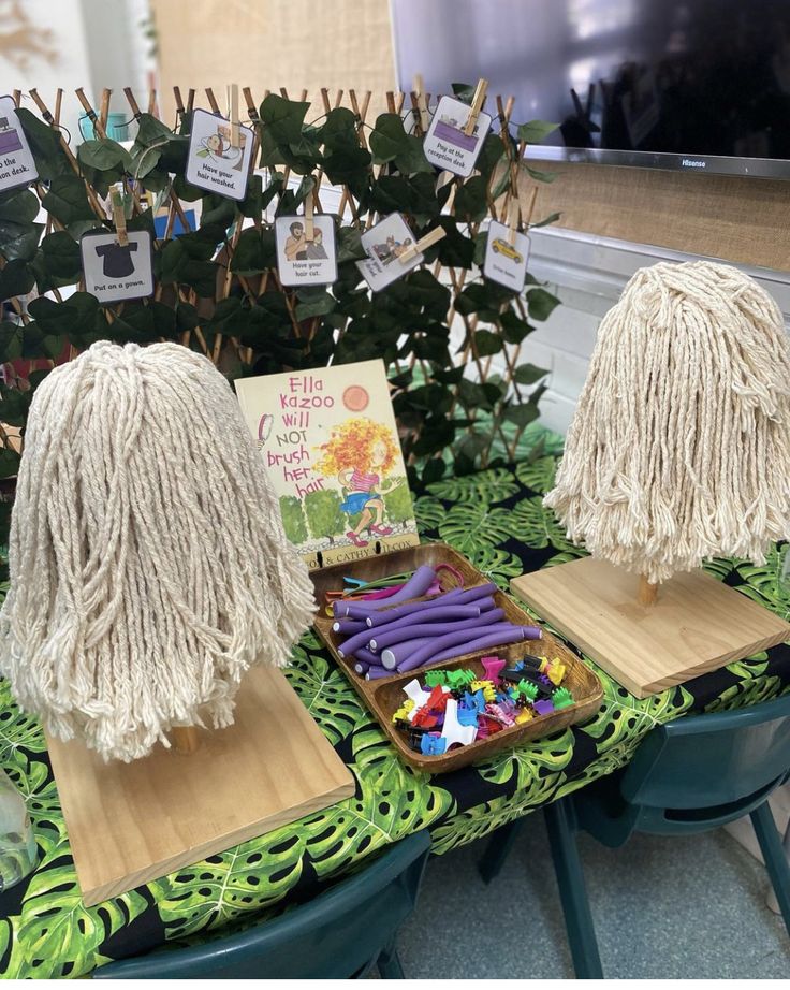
The distance between the lens and the wooden stand base at 195,791 is 1.08m.
The distance between the lens and the chair backrest at 305,929 is 0.97m.
The distance between the lens and the purple hair roller pile at 432,628 is 1.27m.
The distance between the lens and the wooden divided tray at 392,687 is 1.20m.
The distance between the lens and the surface at 308,802 is 1.07m.
